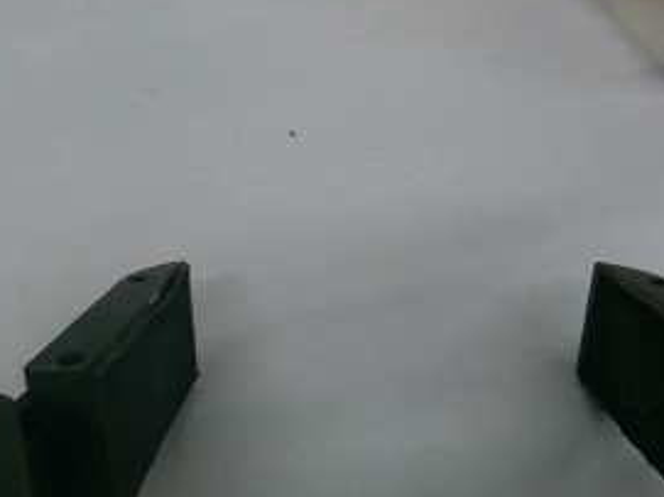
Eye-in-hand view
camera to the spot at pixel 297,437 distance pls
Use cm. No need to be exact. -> Depth: 10 cm.
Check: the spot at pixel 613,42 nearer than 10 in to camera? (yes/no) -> yes
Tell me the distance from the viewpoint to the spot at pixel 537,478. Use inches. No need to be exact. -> Looks like 4 in.
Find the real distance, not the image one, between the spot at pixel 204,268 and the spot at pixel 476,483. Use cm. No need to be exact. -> Looks like 7 cm.
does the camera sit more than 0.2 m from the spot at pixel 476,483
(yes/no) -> no
